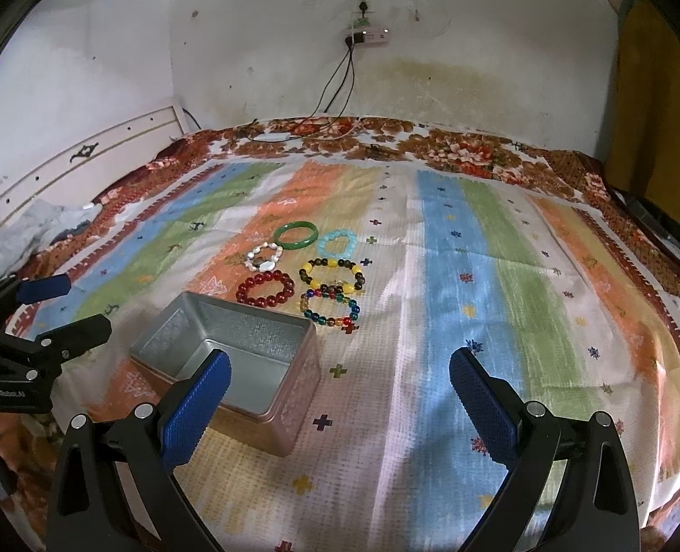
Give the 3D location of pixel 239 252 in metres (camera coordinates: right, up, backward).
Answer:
(-0.159, 0.038, -0.413)

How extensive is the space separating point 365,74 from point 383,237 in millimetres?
868

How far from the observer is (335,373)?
0.247 meters

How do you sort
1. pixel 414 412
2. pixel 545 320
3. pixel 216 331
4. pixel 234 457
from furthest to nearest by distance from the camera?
pixel 545 320
pixel 216 331
pixel 414 412
pixel 234 457

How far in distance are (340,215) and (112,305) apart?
16.42 inches

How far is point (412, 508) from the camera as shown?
140 mm

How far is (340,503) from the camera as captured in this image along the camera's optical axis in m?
0.145

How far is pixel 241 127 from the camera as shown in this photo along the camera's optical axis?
106.0 centimetres

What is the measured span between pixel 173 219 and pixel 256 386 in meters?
0.460

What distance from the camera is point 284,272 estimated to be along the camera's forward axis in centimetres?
37.4

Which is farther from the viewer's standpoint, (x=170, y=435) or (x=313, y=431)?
(x=313, y=431)

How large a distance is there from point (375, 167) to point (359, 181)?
0.118 meters

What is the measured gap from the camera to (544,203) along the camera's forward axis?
0.602m

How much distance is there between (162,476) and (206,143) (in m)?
1.243

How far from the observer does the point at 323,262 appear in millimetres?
383

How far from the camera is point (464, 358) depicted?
95 mm

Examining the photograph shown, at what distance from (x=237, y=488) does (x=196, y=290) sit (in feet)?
0.854

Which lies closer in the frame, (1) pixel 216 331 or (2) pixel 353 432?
(2) pixel 353 432

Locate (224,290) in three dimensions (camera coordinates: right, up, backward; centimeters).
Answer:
(-15.4, -1.8, -34.4)

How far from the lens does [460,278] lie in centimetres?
35.4

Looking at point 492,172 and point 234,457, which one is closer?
point 234,457

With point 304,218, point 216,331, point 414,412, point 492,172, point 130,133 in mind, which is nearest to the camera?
point 414,412

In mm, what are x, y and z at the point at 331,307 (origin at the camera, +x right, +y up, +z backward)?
(-10, -36, -321)
